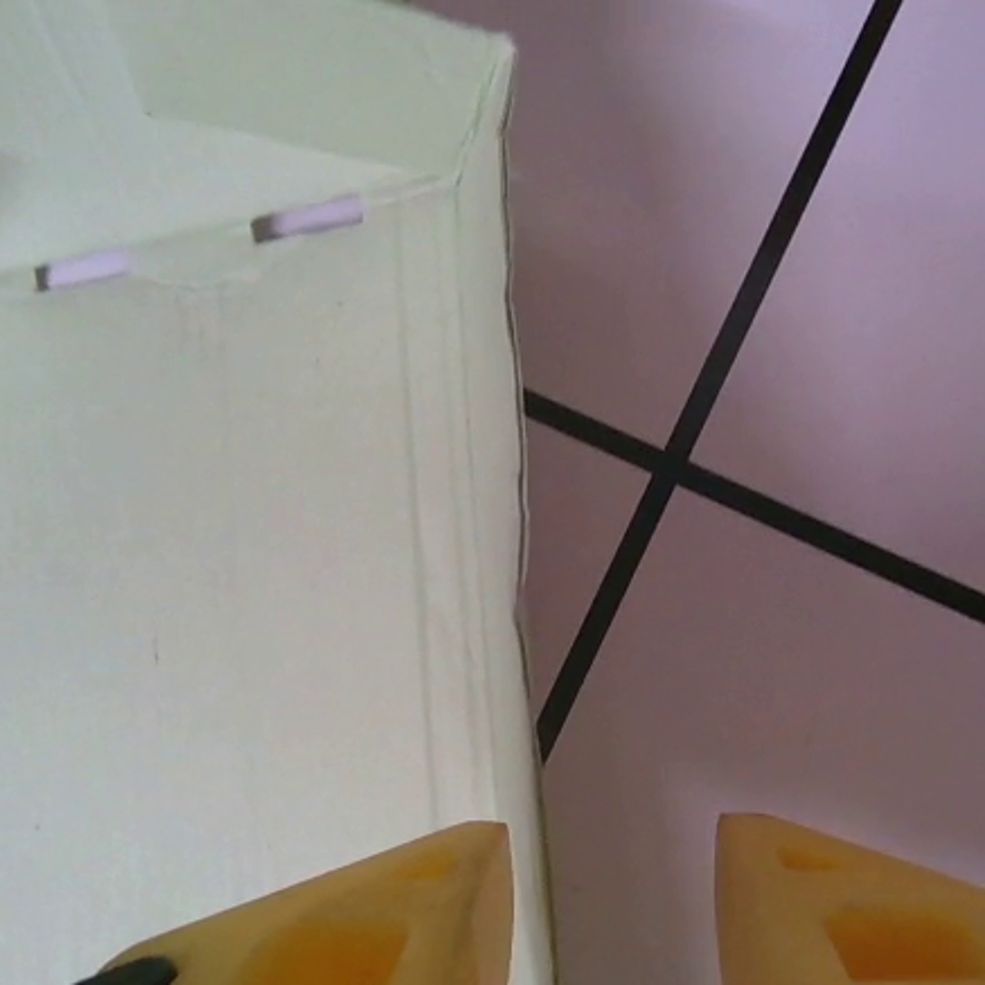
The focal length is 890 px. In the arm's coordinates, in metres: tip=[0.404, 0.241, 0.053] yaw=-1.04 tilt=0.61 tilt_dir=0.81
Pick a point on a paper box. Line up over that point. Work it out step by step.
Paper box: at (199, 438)
Going straight down, the gripper lands at: (661, 800)
Error right in the picture ≈ -0.078 m
Error up in the picture ≈ 0.059 m
Picture right, in the arm's axes = (cos(yaw), sin(yaw)) = (cos(-1.04), sin(-1.04)) = (0.506, -0.862)
Picture up, in the arm's axes = (-sin(yaw), cos(yaw)) = (0.862, 0.506)
Move = error right × picture right + error up × picture up = -0.078 × (0.506, -0.862) + 0.059 × (0.862, 0.506) = (0.011, 0.097) m
Target = tip + move = (0.404, 0.241) + (0.011, 0.097) = (0.415, 0.338) m
Distance to move = √(0.011² + 0.097²) = 0.098 m
Lined up before moving (within 0.02 m)? 0.098 ≥ 0.02, so no
